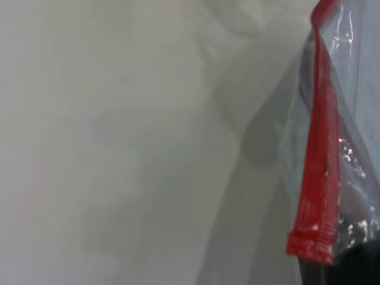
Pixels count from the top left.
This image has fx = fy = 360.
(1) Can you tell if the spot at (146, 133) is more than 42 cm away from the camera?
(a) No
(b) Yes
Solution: a
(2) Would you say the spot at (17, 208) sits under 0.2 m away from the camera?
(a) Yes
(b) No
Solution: b
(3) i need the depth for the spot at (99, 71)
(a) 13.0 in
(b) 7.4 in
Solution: a
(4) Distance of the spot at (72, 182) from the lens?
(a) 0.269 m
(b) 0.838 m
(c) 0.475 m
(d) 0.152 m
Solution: a
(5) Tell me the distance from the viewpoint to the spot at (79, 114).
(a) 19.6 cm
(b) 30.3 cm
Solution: b
